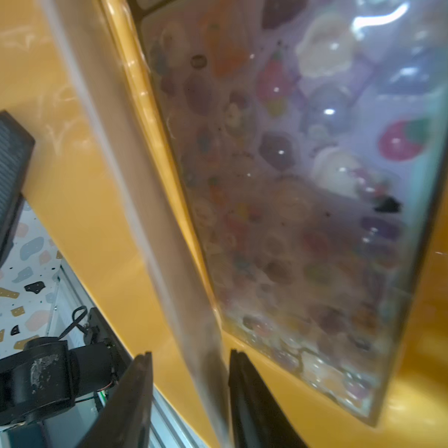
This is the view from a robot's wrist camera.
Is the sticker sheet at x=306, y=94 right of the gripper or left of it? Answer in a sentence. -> To center on the sticker sheet at x=306, y=94, the arm must translate right.
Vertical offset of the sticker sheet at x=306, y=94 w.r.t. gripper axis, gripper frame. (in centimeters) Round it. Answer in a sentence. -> According to the wrist camera, the sticker sheet at x=306, y=94 sits relative to the claw's center line at 9 centimetres up.
